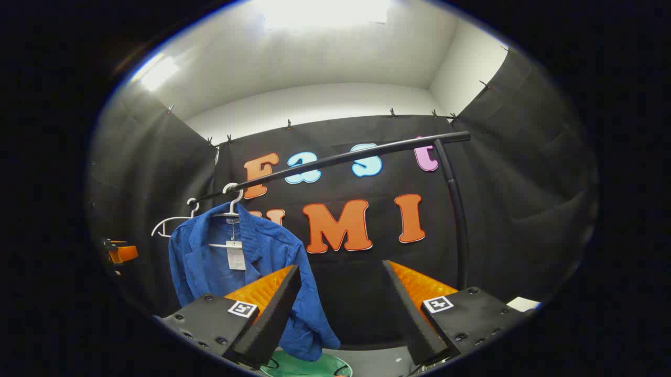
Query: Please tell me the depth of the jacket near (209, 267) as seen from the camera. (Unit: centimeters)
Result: 31.0
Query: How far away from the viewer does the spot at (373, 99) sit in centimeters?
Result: 233.5
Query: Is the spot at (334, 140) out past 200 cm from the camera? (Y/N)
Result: N.
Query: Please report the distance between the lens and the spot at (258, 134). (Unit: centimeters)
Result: 123.8
